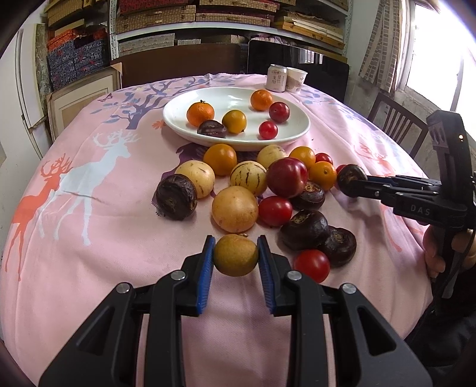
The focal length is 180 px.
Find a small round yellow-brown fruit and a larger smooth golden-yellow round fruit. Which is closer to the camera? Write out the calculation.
Small round yellow-brown fruit: pixel (235, 254), depth ≈ 10.3 cm
Larger smooth golden-yellow round fruit: pixel (235, 206), depth ≈ 15.3 cm
Depths: 10.3 < 15.3
Closer to the camera: small round yellow-brown fruit
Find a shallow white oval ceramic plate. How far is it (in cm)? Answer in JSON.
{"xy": [223, 100], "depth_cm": 36.8}
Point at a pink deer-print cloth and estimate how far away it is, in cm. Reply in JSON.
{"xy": [91, 231], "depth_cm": 14.1}
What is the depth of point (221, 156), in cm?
19.9
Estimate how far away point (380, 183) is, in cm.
14.7
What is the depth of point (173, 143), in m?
0.258
